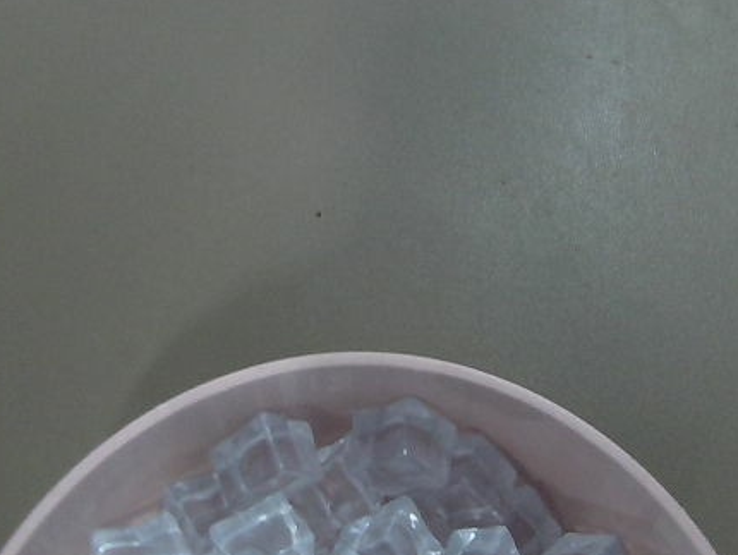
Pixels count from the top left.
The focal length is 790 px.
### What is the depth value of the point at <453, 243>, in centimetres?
It's 31.2 centimetres away.

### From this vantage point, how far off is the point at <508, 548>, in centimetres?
The camera is 22.5 centimetres from the point at <508, 548>.

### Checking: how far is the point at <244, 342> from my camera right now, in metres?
About 0.301 metres from the camera.

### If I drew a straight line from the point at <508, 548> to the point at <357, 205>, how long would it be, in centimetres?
I'd say 14.5 centimetres.

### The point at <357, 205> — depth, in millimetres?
It's about 315 millimetres away.

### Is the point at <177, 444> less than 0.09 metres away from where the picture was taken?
no

